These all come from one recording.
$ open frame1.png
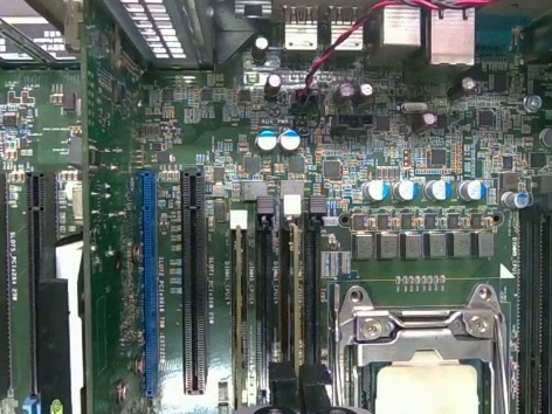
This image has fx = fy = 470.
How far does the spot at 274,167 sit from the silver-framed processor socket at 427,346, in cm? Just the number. 9.8
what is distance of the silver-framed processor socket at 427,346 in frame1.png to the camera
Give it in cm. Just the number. 19.4
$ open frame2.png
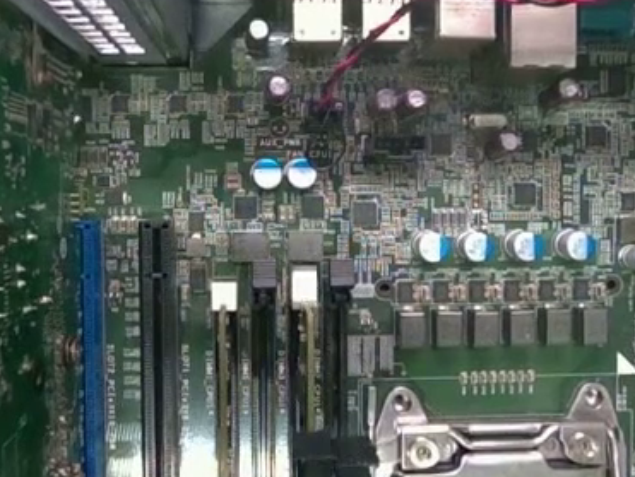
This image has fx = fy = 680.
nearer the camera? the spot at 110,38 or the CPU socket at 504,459 spot at 110,38
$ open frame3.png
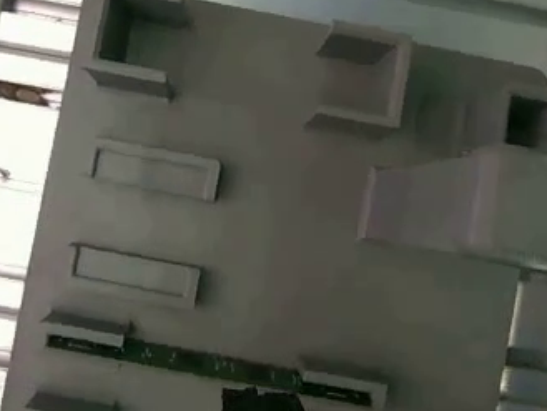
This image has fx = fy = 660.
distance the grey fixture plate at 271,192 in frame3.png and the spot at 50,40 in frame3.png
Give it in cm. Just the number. 12.2
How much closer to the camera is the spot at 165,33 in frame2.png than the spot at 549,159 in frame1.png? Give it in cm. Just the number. 4.8
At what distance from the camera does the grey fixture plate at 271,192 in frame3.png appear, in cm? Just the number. 29.5
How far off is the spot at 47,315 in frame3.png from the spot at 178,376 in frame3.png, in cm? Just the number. 6.3
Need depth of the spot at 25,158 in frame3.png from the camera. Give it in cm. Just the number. 29.1
